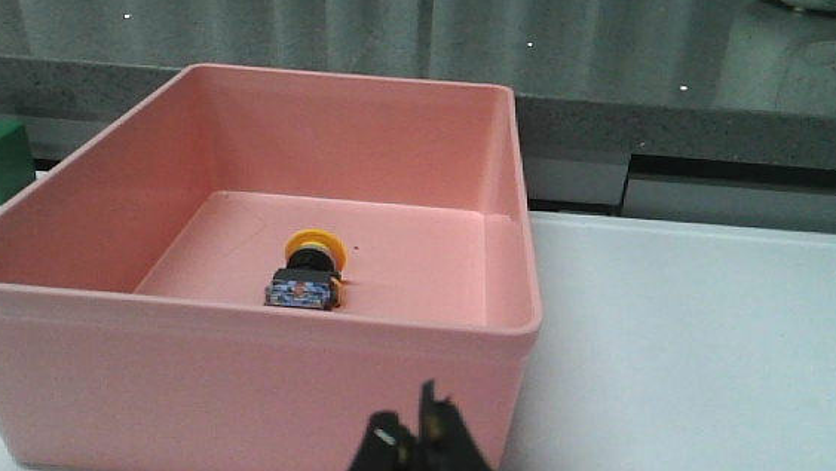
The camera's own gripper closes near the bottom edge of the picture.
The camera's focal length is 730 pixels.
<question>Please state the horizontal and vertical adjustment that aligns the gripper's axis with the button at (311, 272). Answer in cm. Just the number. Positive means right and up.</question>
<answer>-5.9, -8.4</answer>
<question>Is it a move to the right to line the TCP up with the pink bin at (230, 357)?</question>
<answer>no</answer>
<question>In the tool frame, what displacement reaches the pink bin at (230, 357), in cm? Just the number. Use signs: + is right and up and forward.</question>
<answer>-7.2, -6.5, 16.0</answer>
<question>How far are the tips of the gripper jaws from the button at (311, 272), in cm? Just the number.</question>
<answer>32.0</answer>
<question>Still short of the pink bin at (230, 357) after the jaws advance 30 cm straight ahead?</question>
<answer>no</answer>
